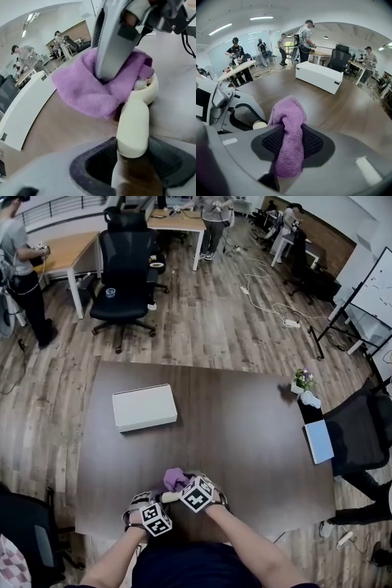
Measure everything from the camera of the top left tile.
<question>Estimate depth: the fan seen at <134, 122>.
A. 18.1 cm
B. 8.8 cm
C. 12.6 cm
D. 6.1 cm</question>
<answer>B</answer>
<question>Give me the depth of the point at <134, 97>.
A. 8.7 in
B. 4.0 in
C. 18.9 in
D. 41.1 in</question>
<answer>B</answer>
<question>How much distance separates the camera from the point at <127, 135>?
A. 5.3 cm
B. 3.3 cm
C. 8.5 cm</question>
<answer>C</answer>
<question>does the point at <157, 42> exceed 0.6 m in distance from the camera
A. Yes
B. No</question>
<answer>B</answer>
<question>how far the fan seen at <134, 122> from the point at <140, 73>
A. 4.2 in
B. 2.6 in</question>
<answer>B</answer>
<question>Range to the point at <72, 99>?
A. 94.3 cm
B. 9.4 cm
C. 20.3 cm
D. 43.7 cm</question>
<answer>B</answer>
